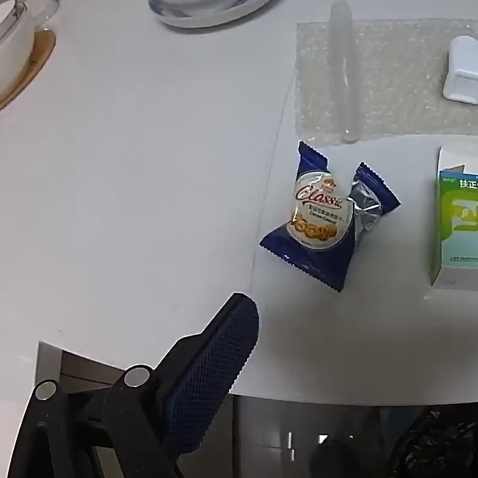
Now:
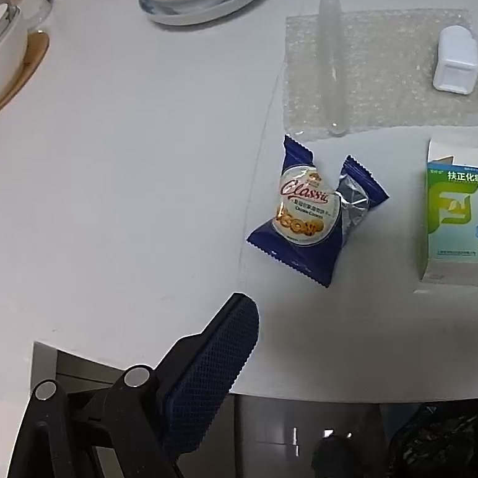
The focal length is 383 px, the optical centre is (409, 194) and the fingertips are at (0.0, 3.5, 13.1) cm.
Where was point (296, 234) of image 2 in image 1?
[310, 239]
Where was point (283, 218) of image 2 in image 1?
[297, 223]
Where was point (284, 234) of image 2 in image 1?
[298, 239]
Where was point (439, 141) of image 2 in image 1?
[449, 150]
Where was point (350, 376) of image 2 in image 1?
[356, 380]
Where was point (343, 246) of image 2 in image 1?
[355, 252]
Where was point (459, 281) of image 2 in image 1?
[470, 287]
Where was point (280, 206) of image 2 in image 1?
[294, 211]
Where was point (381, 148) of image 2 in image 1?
[393, 155]
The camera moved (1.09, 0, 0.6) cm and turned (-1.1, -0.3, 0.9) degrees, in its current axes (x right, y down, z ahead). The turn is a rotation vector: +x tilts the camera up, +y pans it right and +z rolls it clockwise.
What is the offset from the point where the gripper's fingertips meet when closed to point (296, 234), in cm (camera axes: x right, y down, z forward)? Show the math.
Same point in image 1: (310, 239)
Lens distortion: too large to triangulate
Depth by eye ≈ 25.3 cm
Right of the camera ≈ -7.7 cm
Down from the camera ≈ 2.7 cm
Offset = (right, down, depth) - fingertips = (-7.7, 2.7, 25.3) - (0.0, 3.5, 13.1) = (-7.7, -0.8, 12.2) cm
If I closed now, would that point be between the fingertips? no
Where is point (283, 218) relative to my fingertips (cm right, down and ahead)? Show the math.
Same point in image 1: (297, 223)
Lens distortion: too large to triangulate
Depth by eye ≈ 24.9 cm
Right of the camera ≈ -8.5 cm
Down from the camera ≈ 1.6 cm
Offset = (right, down, depth) - fingertips = (-8.5, 1.6, 24.9) - (0.0, 3.5, 13.1) = (-8.5, -1.9, 11.8) cm
If I closed now, would that point be between the fingertips? no
